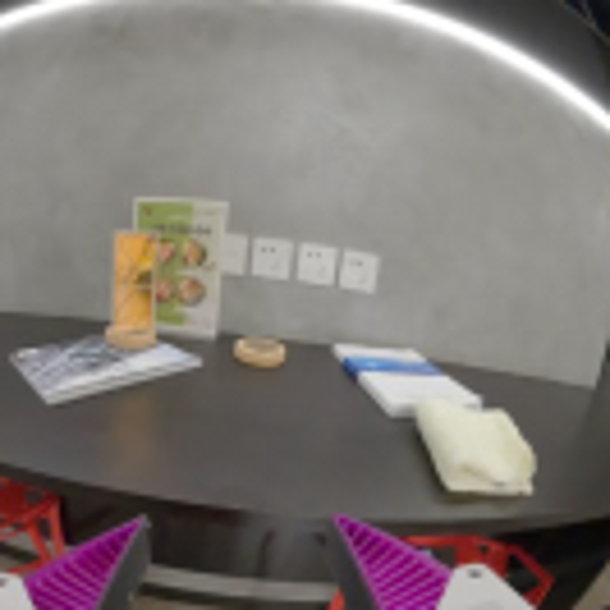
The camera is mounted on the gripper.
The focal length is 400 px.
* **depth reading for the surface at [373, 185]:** 35.9 inches
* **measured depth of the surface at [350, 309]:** 37.8 inches
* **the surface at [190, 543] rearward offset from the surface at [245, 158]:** 8.0 inches
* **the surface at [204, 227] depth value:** 33.0 inches
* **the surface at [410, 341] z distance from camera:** 39.0 inches
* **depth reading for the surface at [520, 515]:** 16.0 inches
